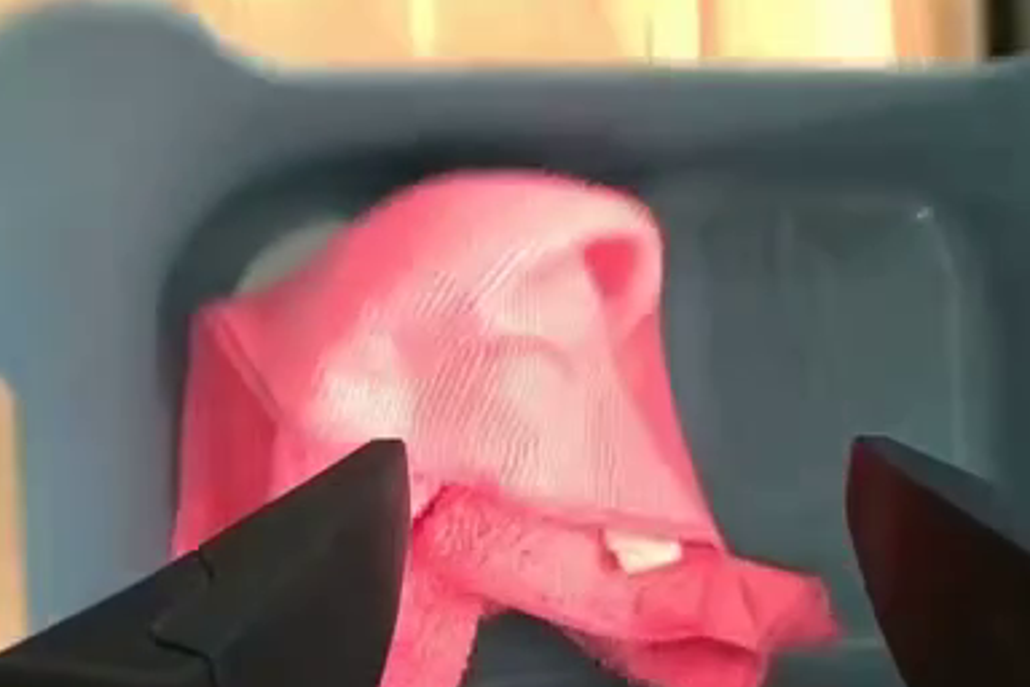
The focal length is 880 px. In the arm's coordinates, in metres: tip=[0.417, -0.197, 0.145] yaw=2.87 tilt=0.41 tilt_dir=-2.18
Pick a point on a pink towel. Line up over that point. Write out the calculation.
Pink towel: pixel (454, 336)
Where the gripper would land: (546, 415)
Gap right in the picture ≈ -0.022 m
Gap up in the picture ≈ 0.019 m
Picture right, in the arm's axes = (cos(yaw), sin(yaw)) = (cos(2.87), sin(2.87)) = (-0.963, 0.268)
Picture up, in the arm's axes = (-sin(yaw), cos(yaw)) = (-0.268, -0.963)
Move = gap right × picture right + gap up × picture up = -0.022 × (-0.963, 0.268) + 0.019 × (-0.268, -0.963) = (0.016, -0.024) m
Goal = tip + move = (0.417, -0.197) + (0.016, -0.024) = (0.433, -0.221) m
Distance to move = √(0.016² + (-0.024)²) = 0.029 m
Lined up to begin with (within 0.02 m)? 0.029 ≥ 0.02, so no
